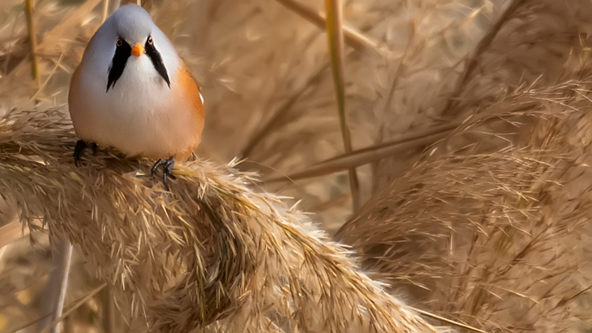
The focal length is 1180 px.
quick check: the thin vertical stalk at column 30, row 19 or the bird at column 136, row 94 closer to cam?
bird
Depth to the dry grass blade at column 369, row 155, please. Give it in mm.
542
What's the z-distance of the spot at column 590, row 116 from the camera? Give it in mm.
492
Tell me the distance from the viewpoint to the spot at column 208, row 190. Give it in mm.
442
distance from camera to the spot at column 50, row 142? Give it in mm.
460
